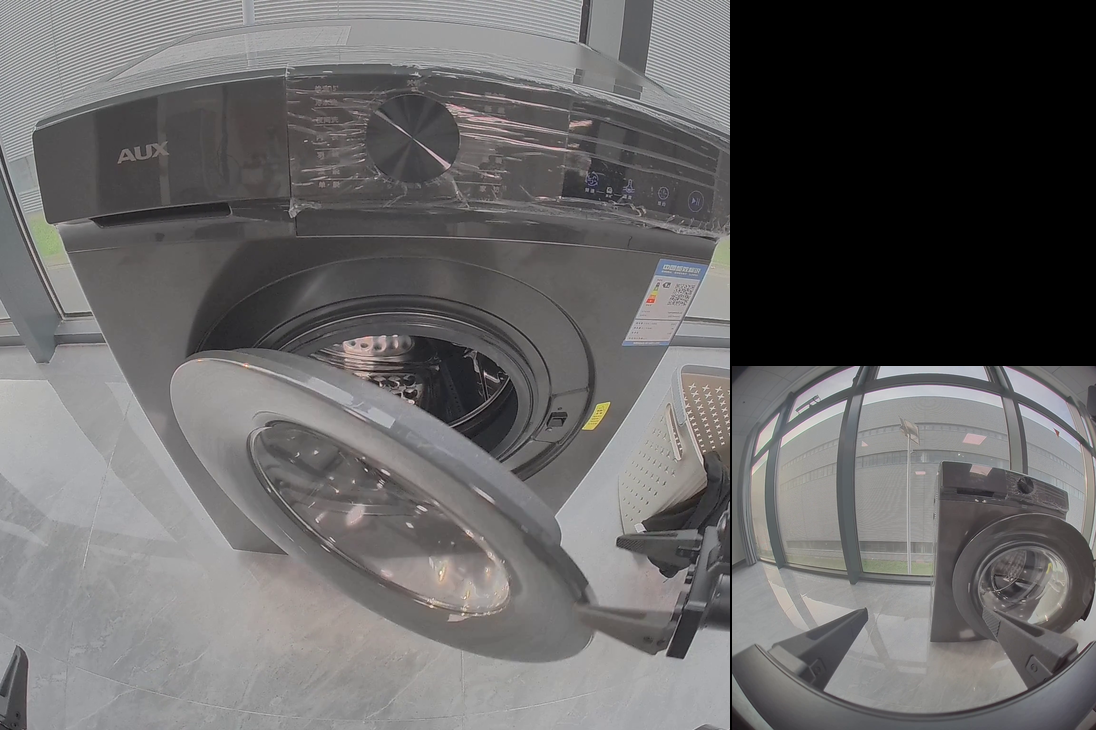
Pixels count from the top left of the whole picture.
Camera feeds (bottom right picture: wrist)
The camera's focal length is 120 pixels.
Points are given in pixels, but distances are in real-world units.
* **Euclidean distance pixel (872, 462) to pixel (942, 607):** 117.9 centimetres
* **camera-to-pixel (1030, 494) distance:** 28.6 centimetres
* **camera depth of the machine near (988, 556):** 36.5 centimetres
* **depth reading for pixel (875, 654):** 50.7 centimetres
* **pixel (872, 462) depth (from camera):** 90.7 centimetres
* **pixel (861, 525) distance to camera:** 109.3 centimetres
